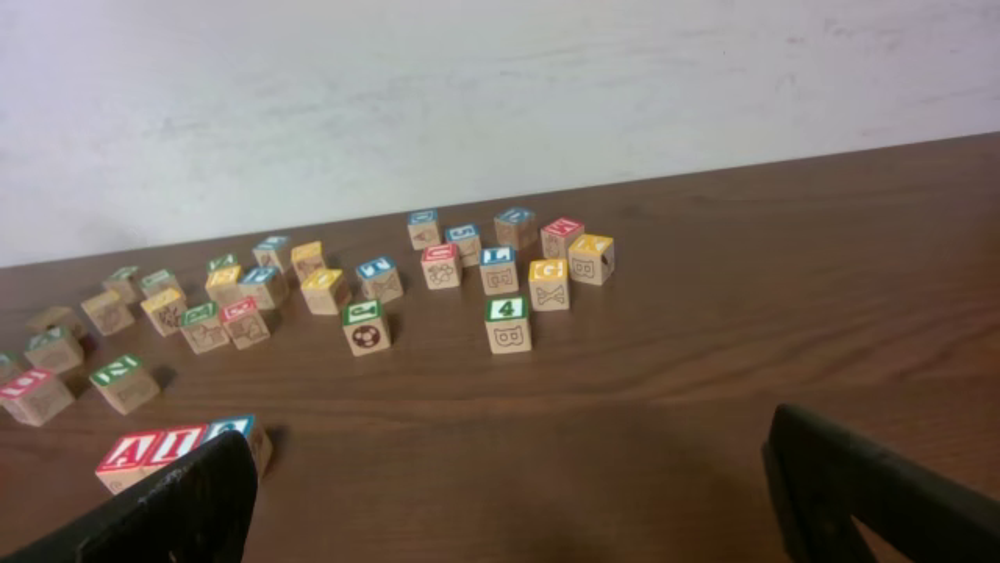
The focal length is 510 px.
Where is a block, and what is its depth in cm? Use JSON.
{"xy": [508, 329], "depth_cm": 36.6}
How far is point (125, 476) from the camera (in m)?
0.297
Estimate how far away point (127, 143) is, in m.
0.603
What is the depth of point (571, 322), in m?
0.396
